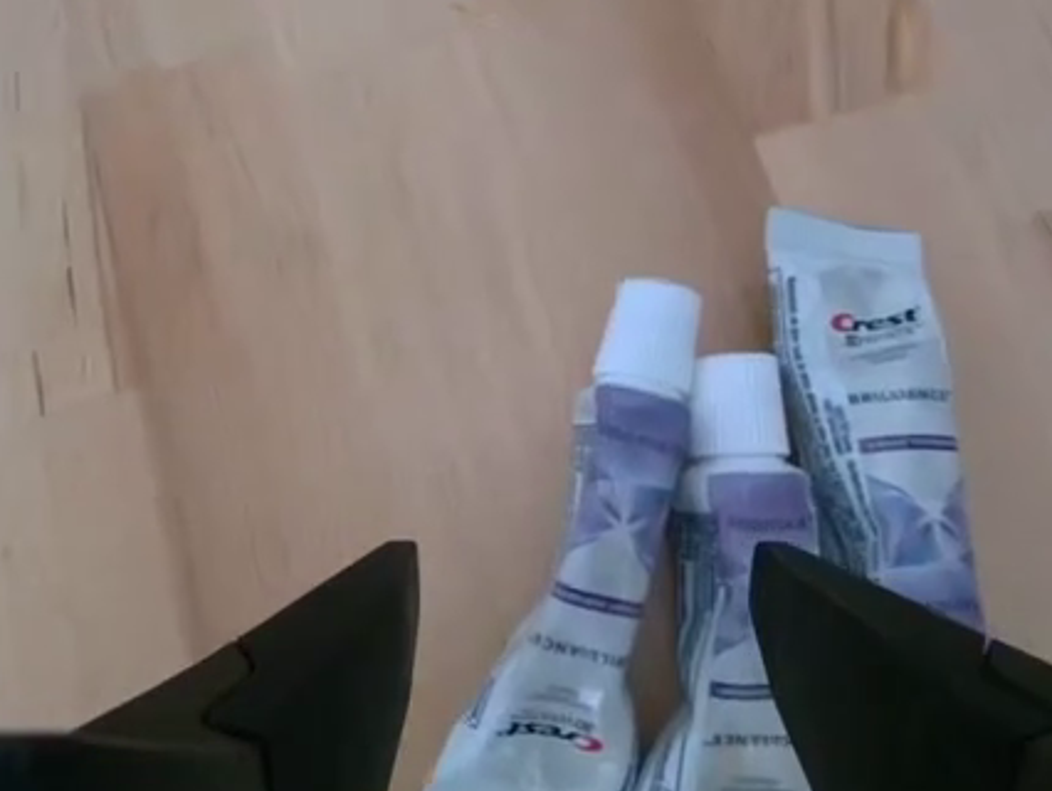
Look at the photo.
[INFO] Distance (the white cap @ <650, 329>, the small white-capped toothpaste tube @ <865, 362>): 38 millimetres.
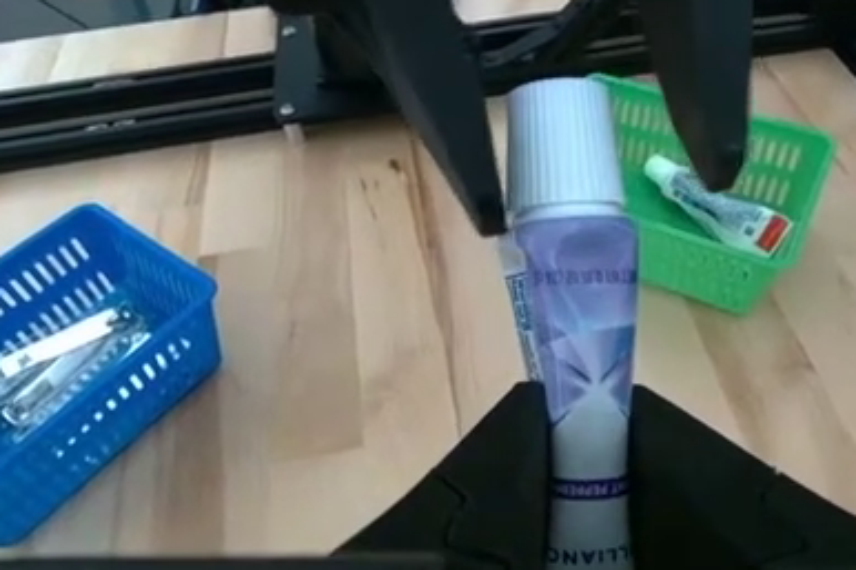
[INFO] Distance (the white cap @ <564, 165>, the small white-capped toothpaste tube @ <746, 225>): 333 millimetres.
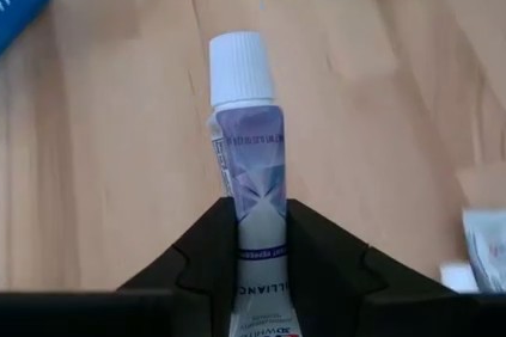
[INFO] Distance (the white cap @ <241, 74>, the small white-capped toothpaste tube @ <247, 124>): 13 millimetres.
